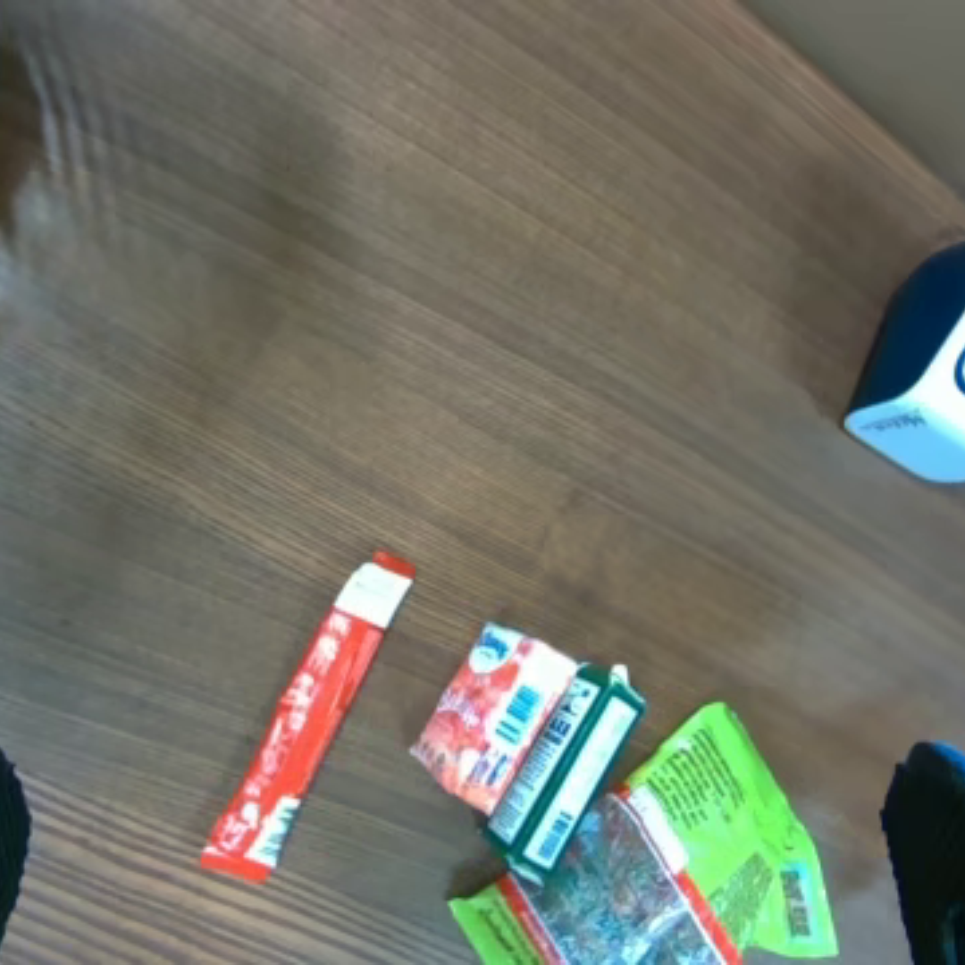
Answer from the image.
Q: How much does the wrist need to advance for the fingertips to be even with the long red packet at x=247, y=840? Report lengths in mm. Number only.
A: 197
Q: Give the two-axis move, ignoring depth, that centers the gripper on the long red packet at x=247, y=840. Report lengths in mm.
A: left 91; down 230
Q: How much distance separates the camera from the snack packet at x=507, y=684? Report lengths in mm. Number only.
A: 369
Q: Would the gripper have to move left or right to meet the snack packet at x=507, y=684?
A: right
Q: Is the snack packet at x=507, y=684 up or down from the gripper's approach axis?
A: down
